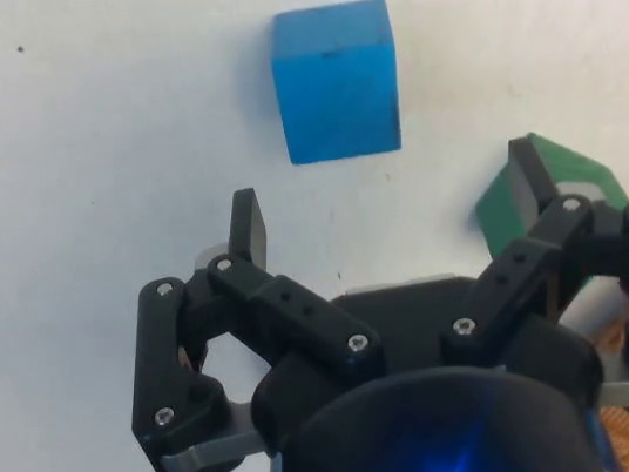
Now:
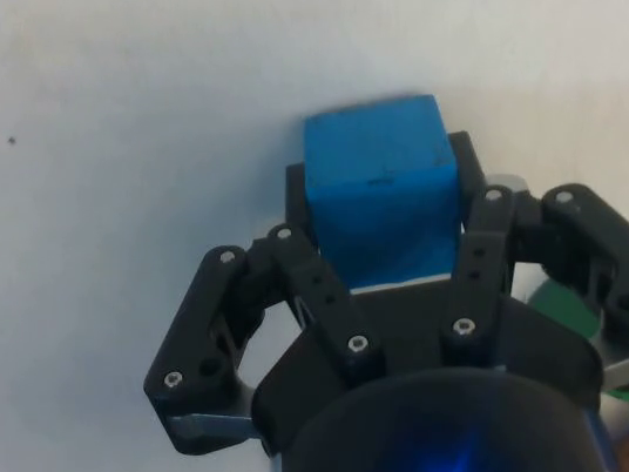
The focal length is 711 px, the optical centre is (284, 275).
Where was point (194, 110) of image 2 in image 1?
[176, 19]
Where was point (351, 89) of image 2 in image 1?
out of view
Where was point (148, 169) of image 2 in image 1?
[138, 75]
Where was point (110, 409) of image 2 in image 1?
[110, 312]
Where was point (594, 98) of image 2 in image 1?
[520, 7]
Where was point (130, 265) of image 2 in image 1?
[125, 169]
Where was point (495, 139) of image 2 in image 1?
[438, 46]
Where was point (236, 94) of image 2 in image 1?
[212, 4]
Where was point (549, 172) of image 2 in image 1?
[487, 77]
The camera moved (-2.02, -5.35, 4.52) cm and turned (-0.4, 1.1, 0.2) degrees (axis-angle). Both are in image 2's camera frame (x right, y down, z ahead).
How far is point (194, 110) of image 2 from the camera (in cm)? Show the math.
Match in image 1: (176, 19)
Lens distortion: small
With the camera's turn undone = (176, 19) rotated by (0.4, -1.1, -0.2) degrees = (161, 13)
Disparity in y = 13 − 110 = -97 px
Pixels from centre = 13 − 275 = -262 px
Depth = (focal length × move down − pixels from centre × move ahead) / disparity = (711 × (-5.35) − (-262) × 4.52) / (-97) = (-3803.85 − (-1184.24)) / (-97) = -2619.61 / (-97) = 27.0 cm
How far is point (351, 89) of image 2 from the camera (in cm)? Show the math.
Match in image 1: out of view, so can't triangulate
Depth ≈ 27.2 cm
